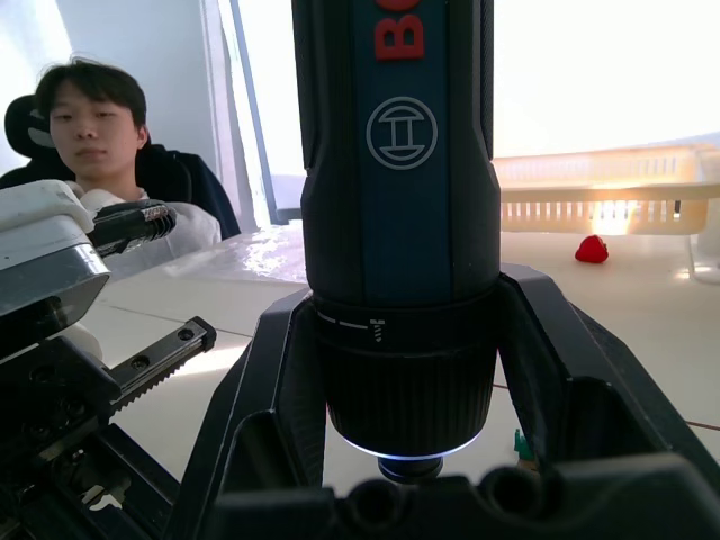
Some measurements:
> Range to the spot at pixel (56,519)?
~105 mm
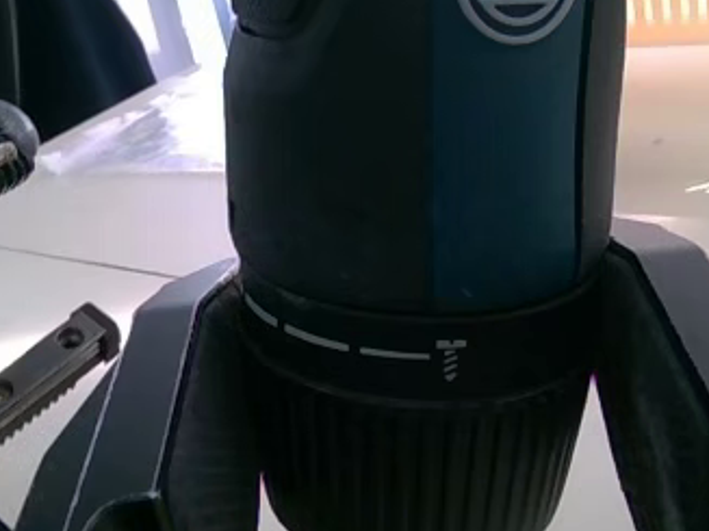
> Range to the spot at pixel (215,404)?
~77 mm
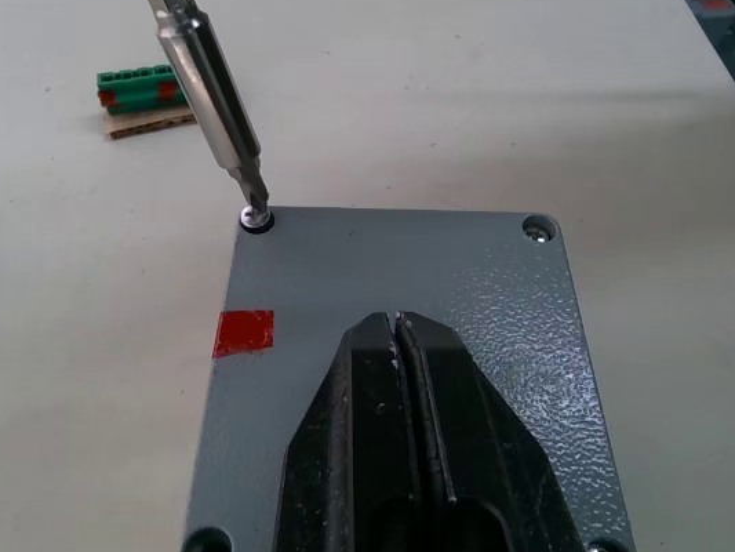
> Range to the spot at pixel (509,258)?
~122 mm
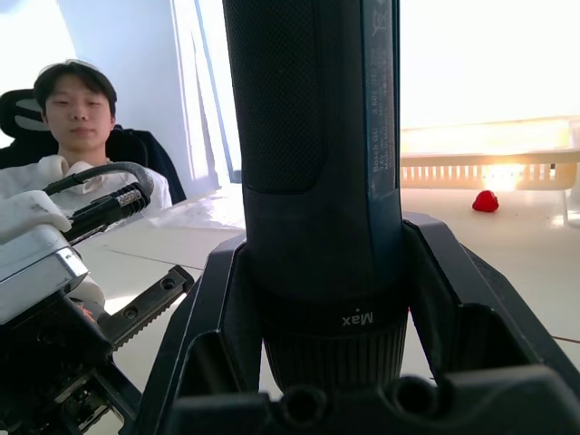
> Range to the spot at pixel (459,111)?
~771 mm
